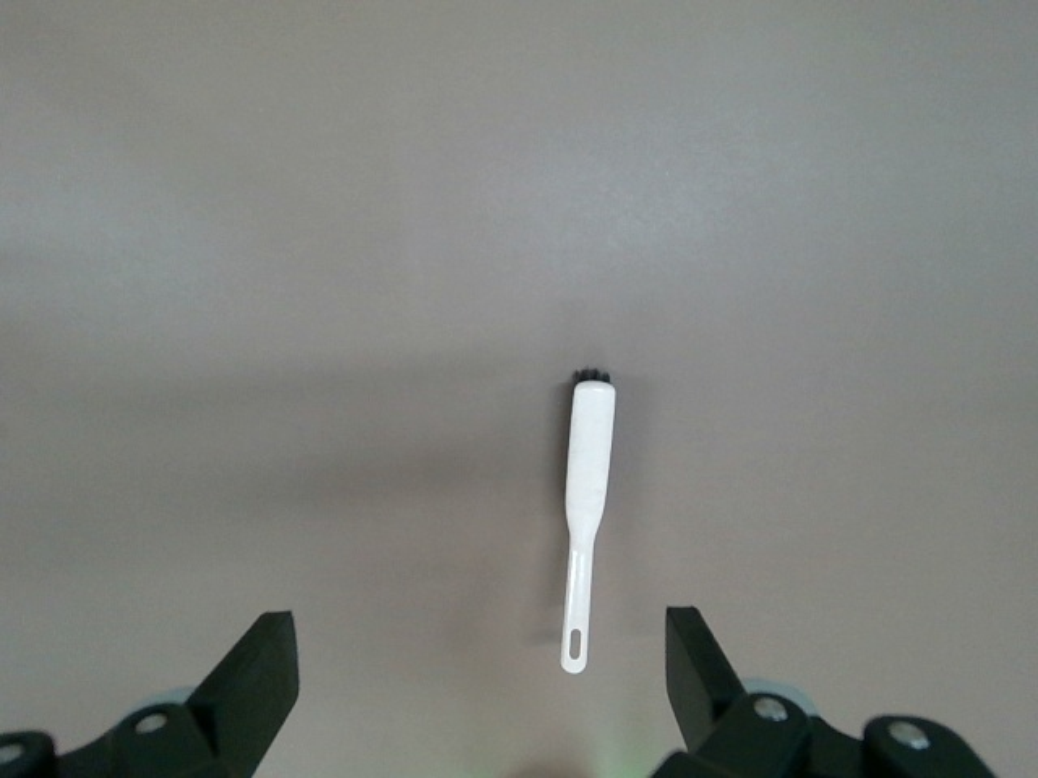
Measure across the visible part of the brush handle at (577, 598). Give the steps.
True size ≈ 12.5 cm
Opposite edges: (573, 673), (580, 545)
Size in the image = √((580 − 573)² + (673 − 545)²) = 128 px
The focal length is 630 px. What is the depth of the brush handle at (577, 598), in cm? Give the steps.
Distance from the camera = focal length × true size ÷ size in the image = 630 × 12.5 ÷ 128 = 61.5 cm
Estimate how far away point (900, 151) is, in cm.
56.9
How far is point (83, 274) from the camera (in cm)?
61.1
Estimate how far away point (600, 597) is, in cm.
66.8
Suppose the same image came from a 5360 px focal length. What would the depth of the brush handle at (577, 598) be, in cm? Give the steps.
Distance from the camera = focal length × true size ÷ size in the image = 5360 × 12.5 ÷ 128 = 523.4 cm
